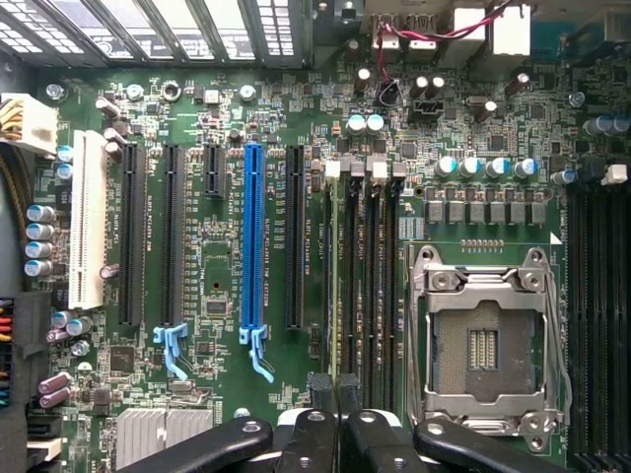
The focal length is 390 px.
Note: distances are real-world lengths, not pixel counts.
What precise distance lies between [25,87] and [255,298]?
0.161m

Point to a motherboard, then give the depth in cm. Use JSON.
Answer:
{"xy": [226, 127], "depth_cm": 20.0}

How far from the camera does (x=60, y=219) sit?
19.8 cm

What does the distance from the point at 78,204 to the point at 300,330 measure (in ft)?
0.407

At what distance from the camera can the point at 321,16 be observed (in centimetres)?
18.1

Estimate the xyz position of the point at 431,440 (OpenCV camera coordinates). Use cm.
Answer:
(2.9, 5.0, 9.6)

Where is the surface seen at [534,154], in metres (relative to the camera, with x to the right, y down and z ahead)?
(0.114, -0.045, 0.200)

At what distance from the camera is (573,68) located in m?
0.202

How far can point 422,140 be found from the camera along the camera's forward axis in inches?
7.87

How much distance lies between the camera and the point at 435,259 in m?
0.197

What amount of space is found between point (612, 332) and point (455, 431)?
5.85 inches

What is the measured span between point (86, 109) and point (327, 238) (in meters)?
0.143

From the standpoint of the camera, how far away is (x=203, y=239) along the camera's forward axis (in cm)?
19.8

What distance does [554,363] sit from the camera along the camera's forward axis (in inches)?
7.64

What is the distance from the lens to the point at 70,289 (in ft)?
0.599
